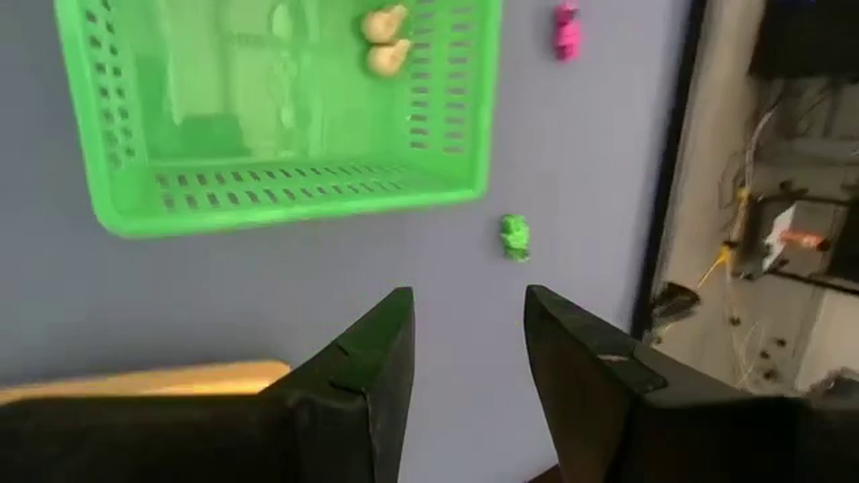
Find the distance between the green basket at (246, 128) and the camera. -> Approx. 19.5 centimetres.
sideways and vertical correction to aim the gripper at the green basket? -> 9.2 centimetres left, 3.5 centimetres up.
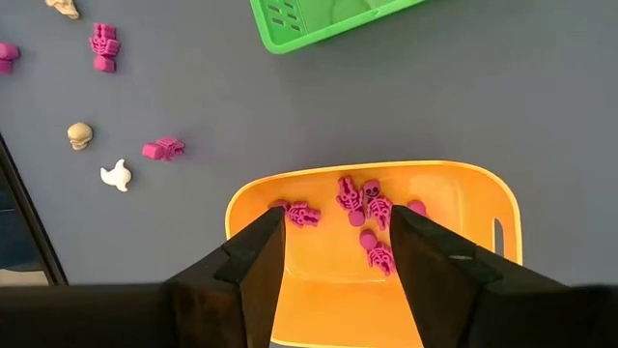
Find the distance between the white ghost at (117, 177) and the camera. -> Approx. 25.8 centimetres.
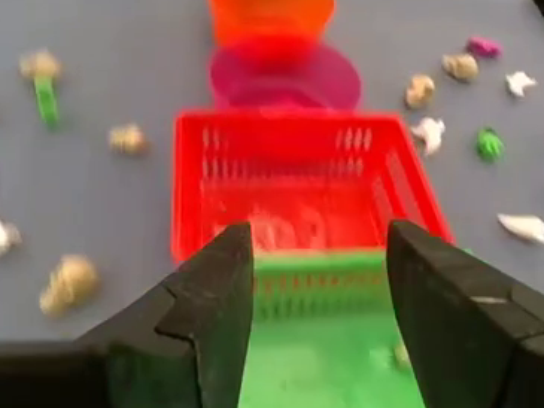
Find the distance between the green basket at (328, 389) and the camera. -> Approx. 26.0 centimetres.
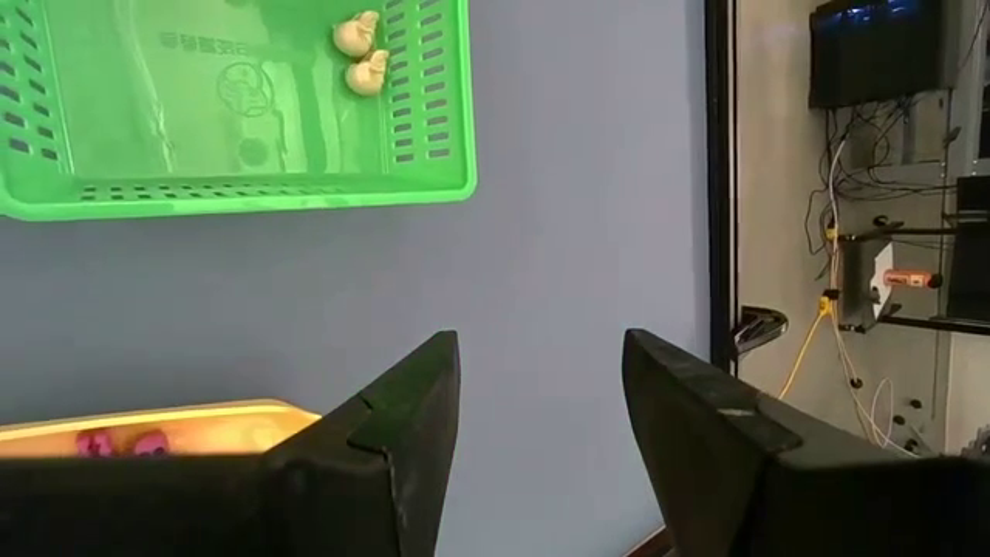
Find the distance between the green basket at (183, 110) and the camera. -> Approx. 19.5 centimetres.
